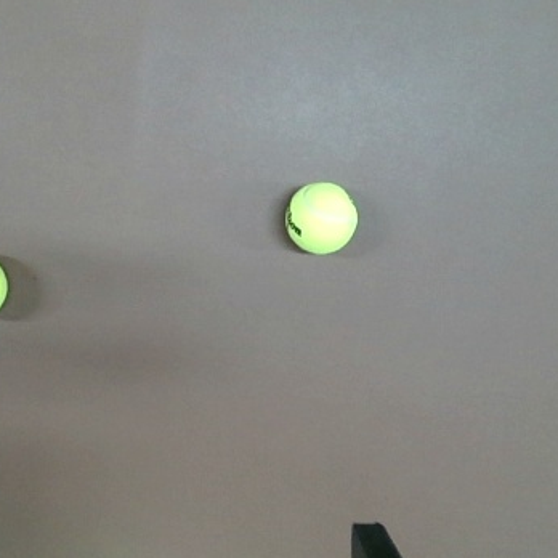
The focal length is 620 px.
The camera sees the ball at (323,210) at a depth of 58 centimeters.
The real-world width of the ball at (323,210) is close to 7 centimeters.
